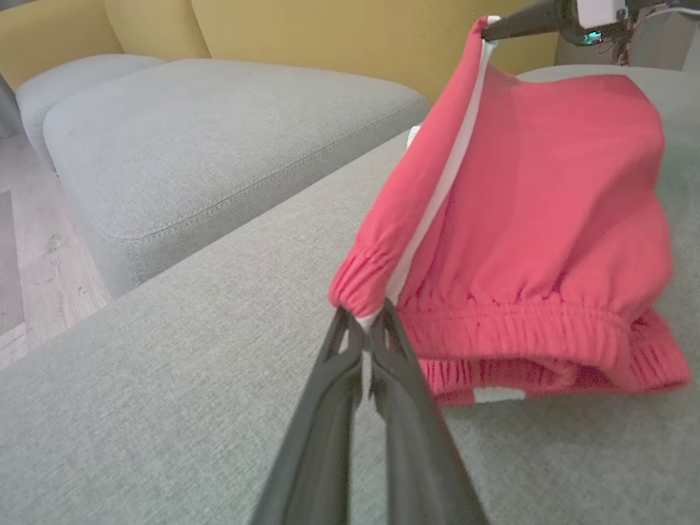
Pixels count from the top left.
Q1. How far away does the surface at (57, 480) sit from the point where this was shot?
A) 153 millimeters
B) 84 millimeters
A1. A

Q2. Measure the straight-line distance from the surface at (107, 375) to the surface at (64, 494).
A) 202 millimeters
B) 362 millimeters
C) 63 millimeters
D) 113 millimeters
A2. C

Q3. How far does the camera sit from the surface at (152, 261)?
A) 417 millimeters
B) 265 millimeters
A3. A

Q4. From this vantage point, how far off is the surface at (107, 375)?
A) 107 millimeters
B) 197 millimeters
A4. B

